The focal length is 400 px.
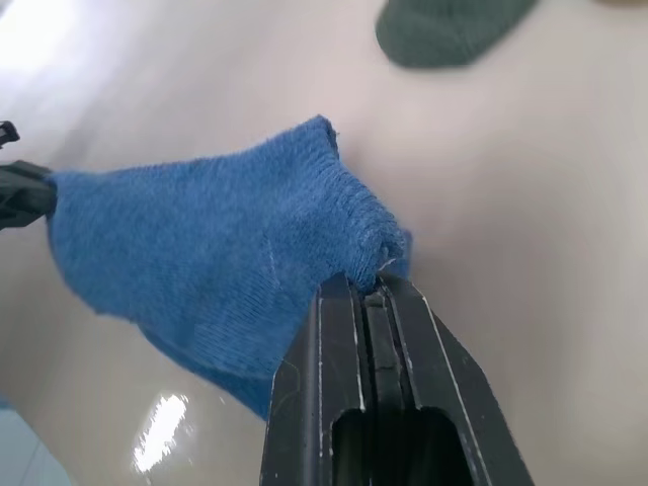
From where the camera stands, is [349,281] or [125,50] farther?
[125,50]

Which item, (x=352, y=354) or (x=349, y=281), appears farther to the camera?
(x=349, y=281)

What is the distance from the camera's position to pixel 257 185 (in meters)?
0.132

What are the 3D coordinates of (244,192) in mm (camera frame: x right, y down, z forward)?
(-25, -17, 134)

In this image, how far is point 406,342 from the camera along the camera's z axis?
0.066m

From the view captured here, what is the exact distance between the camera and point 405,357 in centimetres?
6.4

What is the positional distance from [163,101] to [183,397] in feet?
0.668

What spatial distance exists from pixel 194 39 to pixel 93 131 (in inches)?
4.08

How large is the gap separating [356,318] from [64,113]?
362mm

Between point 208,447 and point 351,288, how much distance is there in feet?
0.404

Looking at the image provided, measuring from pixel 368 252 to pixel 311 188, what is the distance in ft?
0.113

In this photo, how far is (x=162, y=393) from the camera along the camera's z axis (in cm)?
18.6

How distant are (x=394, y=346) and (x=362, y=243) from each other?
29 millimetres

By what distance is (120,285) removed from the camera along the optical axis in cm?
15.3

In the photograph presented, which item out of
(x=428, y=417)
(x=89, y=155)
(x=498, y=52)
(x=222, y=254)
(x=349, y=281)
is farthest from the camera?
(x=89, y=155)

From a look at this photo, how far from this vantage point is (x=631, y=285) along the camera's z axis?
129 millimetres

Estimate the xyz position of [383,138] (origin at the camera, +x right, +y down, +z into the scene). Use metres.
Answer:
(0.031, -0.051, 0.193)

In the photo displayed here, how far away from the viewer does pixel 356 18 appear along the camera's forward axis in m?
0.234

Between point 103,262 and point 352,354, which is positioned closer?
point 352,354

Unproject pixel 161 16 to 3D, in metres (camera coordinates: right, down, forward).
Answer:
(-0.132, -0.191, 0.334)

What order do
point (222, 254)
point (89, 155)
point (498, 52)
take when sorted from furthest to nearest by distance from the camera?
1. point (89, 155)
2. point (498, 52)
3. point (222, 254)

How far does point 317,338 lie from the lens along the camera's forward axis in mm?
67

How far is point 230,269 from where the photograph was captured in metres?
0.130
